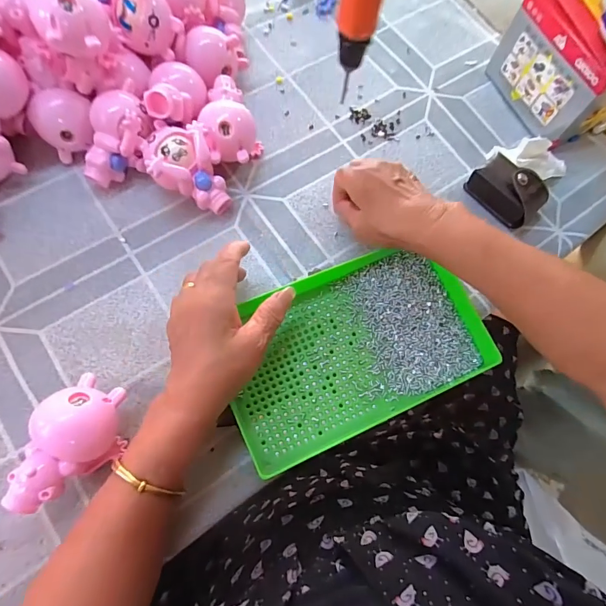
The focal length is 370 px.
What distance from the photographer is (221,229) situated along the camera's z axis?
15.88 inches

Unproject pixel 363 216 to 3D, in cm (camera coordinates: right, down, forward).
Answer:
(5.6, -7.6, 34.4)

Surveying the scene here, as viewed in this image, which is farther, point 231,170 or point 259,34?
point 259,34

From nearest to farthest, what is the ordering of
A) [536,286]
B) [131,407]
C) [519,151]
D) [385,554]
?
[385,554] → [536,286] → [131,407] → [519,151]

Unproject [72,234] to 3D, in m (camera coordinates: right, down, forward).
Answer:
(-0.228, -0.065, 0.391)

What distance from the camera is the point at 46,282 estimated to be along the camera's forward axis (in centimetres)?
37.3

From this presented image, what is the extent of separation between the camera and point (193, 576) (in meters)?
0.40

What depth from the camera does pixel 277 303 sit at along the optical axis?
12.39 inches

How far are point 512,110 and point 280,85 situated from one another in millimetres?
284

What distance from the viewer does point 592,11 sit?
37.7cm

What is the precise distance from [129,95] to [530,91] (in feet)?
1.42

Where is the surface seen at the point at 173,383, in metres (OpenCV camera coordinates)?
(-0.094, 0.060, 0.274)

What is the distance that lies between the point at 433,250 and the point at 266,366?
17.9 centimetres

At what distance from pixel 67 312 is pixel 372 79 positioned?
43.1 centimetres

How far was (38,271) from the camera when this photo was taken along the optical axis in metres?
0.38

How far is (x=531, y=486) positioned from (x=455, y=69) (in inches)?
30.42

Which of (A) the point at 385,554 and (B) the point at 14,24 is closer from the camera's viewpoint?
(A) the point at 385,554

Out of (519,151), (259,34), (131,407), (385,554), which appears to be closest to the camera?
(385,554)

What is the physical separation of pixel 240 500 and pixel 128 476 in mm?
99

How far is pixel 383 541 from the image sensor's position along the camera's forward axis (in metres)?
0.25

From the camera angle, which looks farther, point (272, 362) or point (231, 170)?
point (231, 170)

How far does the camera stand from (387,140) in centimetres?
45.4

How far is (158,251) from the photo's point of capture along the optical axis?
1.288 ft
